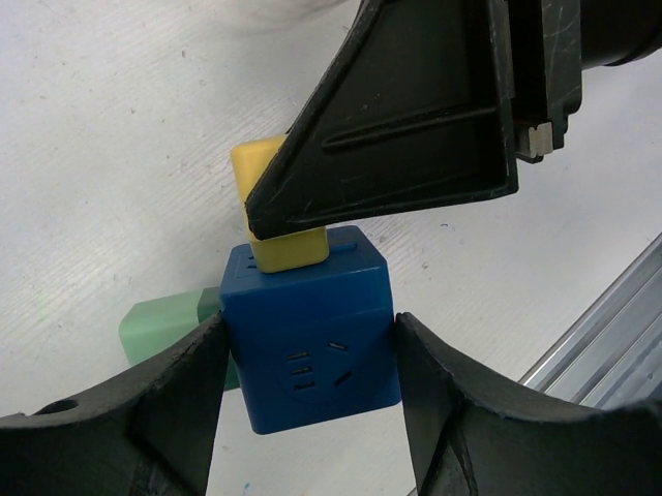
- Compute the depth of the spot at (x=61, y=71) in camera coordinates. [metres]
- approximately 0.215 metres
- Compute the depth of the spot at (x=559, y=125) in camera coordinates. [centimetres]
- approximately 11.3 centimetres
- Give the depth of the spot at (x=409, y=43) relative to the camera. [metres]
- approximately 0.107 metres
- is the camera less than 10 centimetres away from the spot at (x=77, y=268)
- no
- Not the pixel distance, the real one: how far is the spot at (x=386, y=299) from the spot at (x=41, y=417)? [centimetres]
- approximately 9.8 centimetres
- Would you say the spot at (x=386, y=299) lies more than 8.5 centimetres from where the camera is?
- yes
